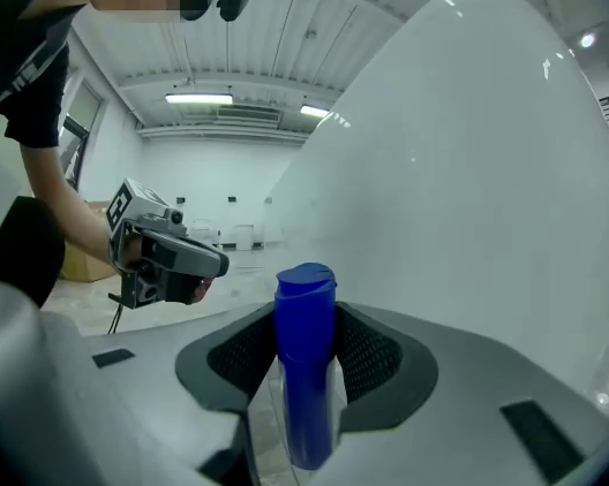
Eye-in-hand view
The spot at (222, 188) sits 139.1 inches from the camera.
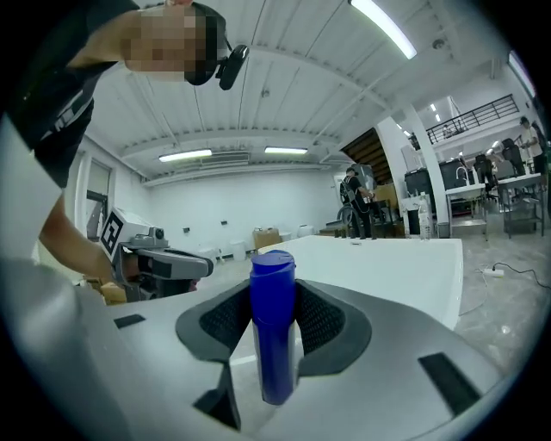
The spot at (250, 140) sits 114.4 inches from the camera.
